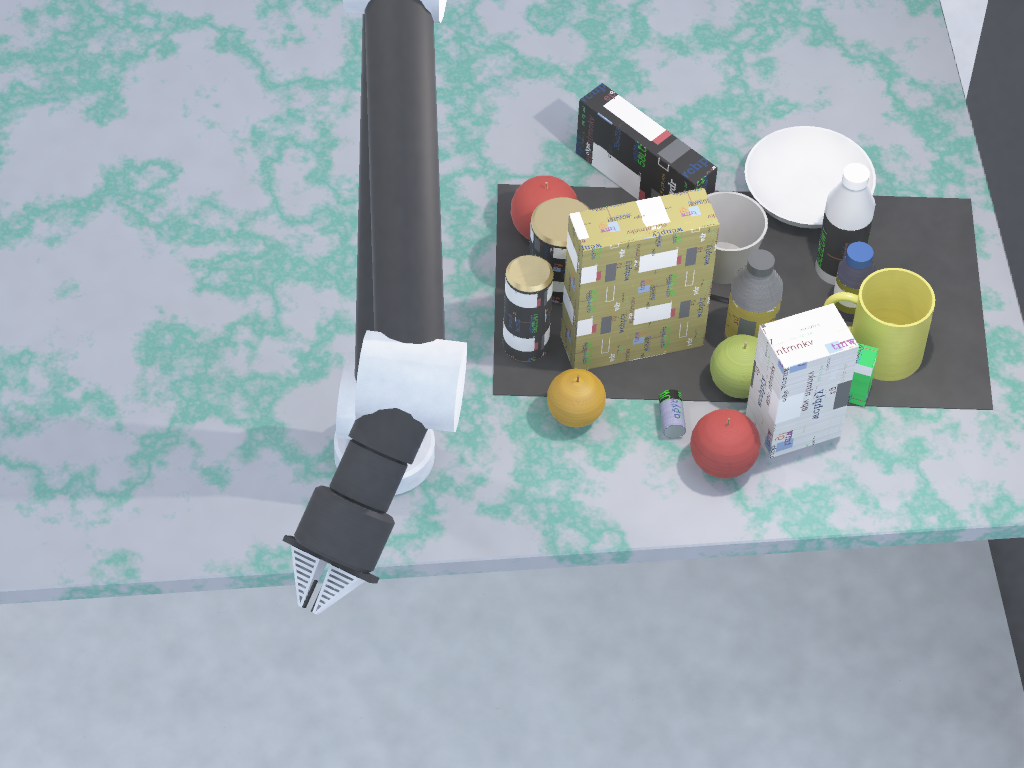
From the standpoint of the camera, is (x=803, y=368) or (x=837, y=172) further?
(x=837, y=172)

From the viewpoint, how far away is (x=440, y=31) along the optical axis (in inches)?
145.35

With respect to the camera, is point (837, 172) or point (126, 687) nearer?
point (837, 172)

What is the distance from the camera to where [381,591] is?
13.637ft

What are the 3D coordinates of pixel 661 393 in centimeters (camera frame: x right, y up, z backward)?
(16.8, -1.1, -333.1)

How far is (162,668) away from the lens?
4069 mm

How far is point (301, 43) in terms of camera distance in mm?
3672

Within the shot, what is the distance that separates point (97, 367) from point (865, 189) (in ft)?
2.936

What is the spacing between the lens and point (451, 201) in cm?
352.2

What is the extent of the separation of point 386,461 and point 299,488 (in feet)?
1.865

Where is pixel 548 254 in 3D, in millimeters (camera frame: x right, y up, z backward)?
(42, 147, -3361)

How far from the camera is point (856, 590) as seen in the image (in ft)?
13.721

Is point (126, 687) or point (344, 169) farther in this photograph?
point (126, 687)

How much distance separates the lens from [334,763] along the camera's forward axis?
398.6cm

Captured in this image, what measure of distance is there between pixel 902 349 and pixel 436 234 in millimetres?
779

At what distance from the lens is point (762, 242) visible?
349.6cm

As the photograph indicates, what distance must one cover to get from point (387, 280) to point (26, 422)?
732 mm

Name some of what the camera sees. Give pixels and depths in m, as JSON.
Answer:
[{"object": "bowl", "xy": [801, 172], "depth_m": 3.559}, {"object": "bottle", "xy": [754, 295], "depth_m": 3.305}]
